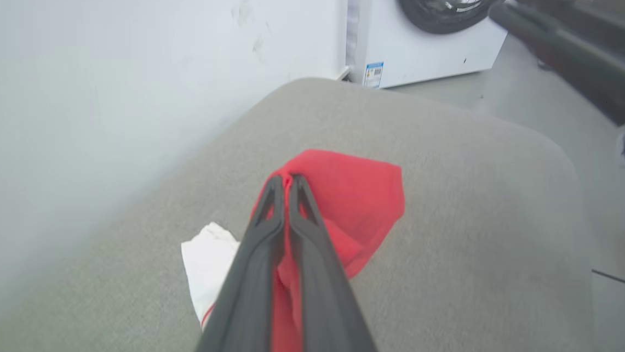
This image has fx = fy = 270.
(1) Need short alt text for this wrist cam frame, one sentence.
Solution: A dark gripper pinches red fabric on a grey-brown surface, with a white appliance in the background.
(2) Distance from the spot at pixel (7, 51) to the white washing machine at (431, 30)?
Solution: Around 120.7 centimetres.
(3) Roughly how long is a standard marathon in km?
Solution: About 42.2 km
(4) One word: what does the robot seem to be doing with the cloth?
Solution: Grasping
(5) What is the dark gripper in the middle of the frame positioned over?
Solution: The gripper is over a red and white piece of fabric lying on the grey-brown surface.
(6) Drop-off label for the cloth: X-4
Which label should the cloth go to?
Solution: X-4
